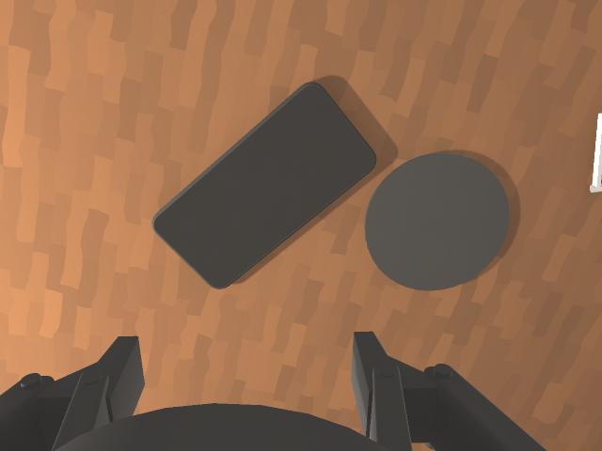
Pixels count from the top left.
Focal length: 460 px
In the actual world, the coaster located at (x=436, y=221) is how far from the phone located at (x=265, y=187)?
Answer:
Roughly 12.2 centimetres
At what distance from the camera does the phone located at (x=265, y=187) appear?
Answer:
Roughly 30.8 centimetres
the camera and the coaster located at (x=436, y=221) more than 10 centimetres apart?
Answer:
Yes
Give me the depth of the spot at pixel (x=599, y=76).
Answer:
Roughly 30.1 centimetres
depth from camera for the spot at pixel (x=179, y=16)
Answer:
Roughly 27.9 centimetres
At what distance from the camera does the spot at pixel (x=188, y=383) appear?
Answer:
Roughly 36.5 centimetres
